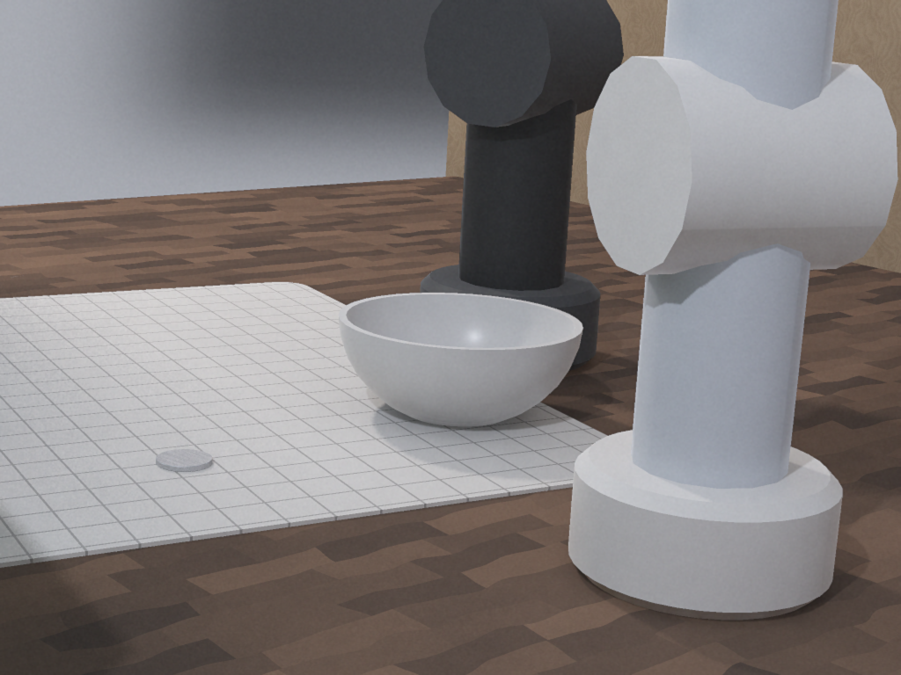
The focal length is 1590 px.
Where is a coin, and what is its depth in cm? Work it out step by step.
Pixel: (184, 460)
Edge pixels: (156, 460), (212, 460)
Size in the image = 212 - 156 = 56 px
Actual size ≈ 1.9 cm
Depth = focal length × actual size / size in the image = 1590 × 1.9 / 56 = 53.9 cm
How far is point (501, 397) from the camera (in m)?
0.596
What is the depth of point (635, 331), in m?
0.795
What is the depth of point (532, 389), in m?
0.601
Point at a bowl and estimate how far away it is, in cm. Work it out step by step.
Pixel: (458, 372)
Edge pixels: (348, 359), (573, 359)
Size in the image = 573 - 348 = 225 px
Actual size ≈ 8.6 cm
Depth = focal length × actual size / size in the image = 1590 × 8.6 / 225 = 60.8 cm
